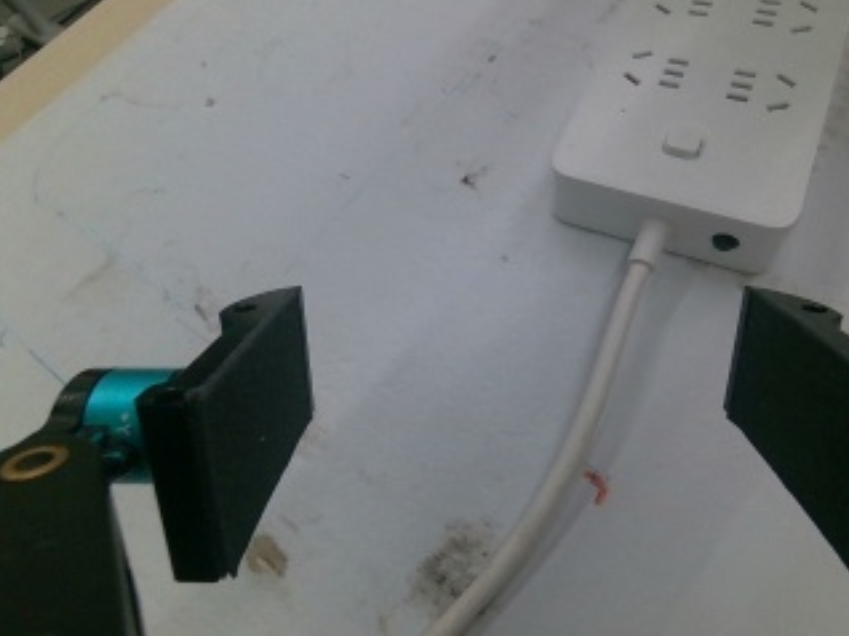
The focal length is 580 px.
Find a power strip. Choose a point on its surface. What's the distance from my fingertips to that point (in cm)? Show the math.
Where the fingertips would meet: at (516, 354), depth ≈ 11.4 cm
Power strip: at (684, 150), depth ≈ 20.4 cm
Ahead = object depth - fingertip depth = 20.4 - 11.4 = 9.0 cm
Right of the fingertips ≈ 6.7 cm
Down from the fingertips ≈ -6.5 cm
Straight-line distance = √(ahead² + right² + down²) = √(9.0² + 6.7² + (-6.5)²) = 13.0 cm
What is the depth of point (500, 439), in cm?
20.0
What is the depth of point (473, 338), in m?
0.219
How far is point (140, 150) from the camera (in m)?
0.296
